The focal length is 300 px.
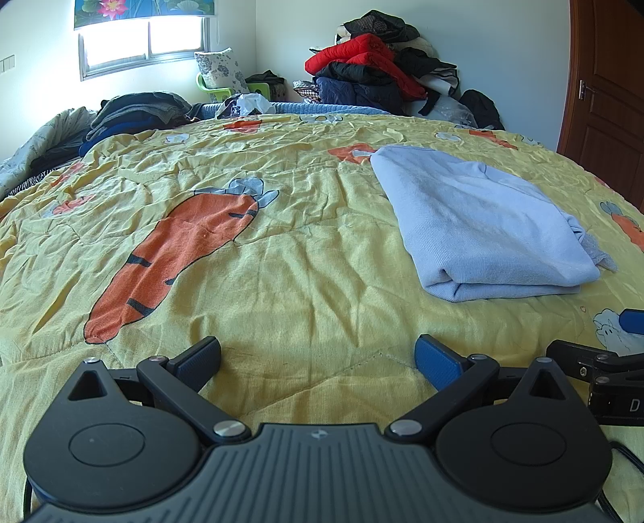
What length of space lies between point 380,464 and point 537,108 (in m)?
2.213

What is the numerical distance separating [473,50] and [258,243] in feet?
6.941

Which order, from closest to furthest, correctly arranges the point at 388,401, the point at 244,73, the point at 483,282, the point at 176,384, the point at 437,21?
the point at 176,384
the point at 388,401
the point at 483,282
the point at 437,21
the point at 244,73

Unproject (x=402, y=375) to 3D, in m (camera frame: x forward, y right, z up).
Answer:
(0.130, 0.039, -0.050)

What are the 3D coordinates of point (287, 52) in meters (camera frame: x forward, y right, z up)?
(2.091, -0.261, 1.848)

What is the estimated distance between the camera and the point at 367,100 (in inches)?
51.93

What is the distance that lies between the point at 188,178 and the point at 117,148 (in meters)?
0.334

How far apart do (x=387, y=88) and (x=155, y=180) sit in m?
1.373

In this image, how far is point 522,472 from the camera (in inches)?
1.49

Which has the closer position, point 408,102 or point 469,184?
point 469,184

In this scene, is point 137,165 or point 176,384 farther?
point 137,165

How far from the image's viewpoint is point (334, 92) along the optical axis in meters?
1.334

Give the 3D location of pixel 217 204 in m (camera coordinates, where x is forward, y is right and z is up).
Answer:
(0.270, -0.095, 0.059)

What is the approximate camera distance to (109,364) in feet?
0.415

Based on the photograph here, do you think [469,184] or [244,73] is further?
[244,73]

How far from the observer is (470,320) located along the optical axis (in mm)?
152

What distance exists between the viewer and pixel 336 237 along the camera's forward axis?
0.728 feet

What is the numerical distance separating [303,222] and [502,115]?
203.0cm

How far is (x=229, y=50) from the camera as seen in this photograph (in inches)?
69.81

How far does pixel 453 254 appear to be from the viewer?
157 millimetres

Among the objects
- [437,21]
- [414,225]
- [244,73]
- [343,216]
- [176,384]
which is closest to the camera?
[176,384]

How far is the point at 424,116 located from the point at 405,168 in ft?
4.855

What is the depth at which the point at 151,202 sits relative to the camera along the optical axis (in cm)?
28.2
